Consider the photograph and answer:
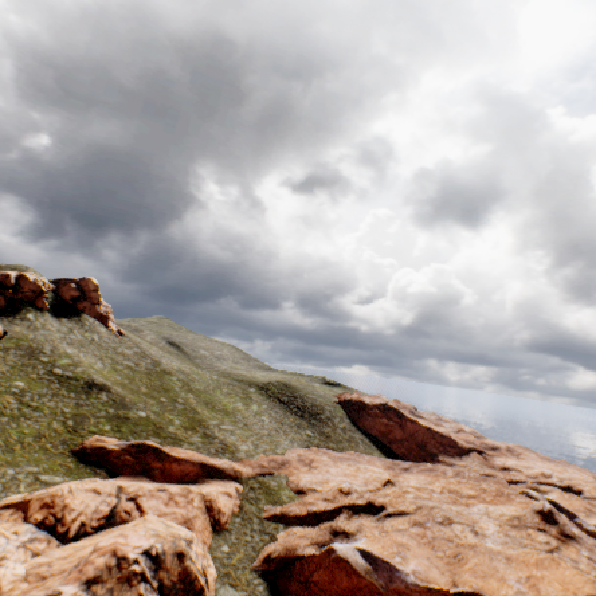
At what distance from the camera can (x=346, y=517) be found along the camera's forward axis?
47.3 meters

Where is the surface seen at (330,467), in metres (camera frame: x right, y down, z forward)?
(4.58, 22.48, 60.73)

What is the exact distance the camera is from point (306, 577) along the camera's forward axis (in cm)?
3792

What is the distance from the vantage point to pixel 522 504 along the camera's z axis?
5835 centimetres

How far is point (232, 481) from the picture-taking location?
51.3 m

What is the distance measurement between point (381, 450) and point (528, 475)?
24.5 metres

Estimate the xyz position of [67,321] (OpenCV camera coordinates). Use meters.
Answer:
(-37.63, 3.43, 72.63)

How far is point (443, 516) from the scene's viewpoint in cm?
4702

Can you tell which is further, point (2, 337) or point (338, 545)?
point (2, 337)

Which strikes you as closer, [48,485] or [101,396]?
[48,485]

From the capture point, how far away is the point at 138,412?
58.3 metres

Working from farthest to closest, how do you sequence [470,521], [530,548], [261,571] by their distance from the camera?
[470,521] > [530,548] > [261,571]

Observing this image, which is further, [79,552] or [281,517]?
[281,517]

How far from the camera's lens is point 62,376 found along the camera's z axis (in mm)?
58757

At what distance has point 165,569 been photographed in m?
30.6

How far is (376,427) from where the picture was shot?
271 feet

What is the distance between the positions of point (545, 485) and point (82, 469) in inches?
2661

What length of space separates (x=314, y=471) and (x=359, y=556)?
21904 millimetres

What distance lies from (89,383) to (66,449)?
13.8 meters

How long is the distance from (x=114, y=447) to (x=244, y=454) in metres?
16.8

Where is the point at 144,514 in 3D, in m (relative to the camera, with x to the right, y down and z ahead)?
(-13.02, 18.20, 39.45)

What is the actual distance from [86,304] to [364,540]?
61.7 meters

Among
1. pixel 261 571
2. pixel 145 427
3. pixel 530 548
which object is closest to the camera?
pixel 261 571
